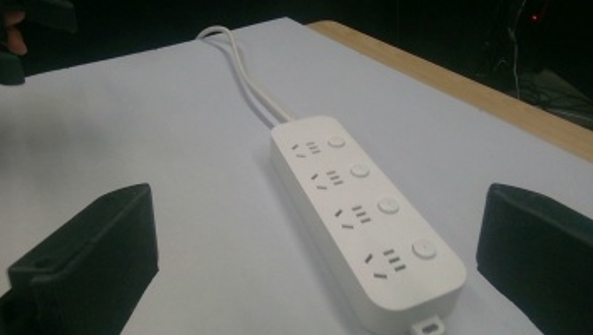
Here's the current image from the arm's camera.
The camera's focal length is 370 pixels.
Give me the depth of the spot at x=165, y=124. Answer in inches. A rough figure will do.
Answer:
16 in
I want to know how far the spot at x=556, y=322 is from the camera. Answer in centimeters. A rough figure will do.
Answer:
7 cm
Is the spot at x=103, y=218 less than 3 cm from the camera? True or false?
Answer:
false
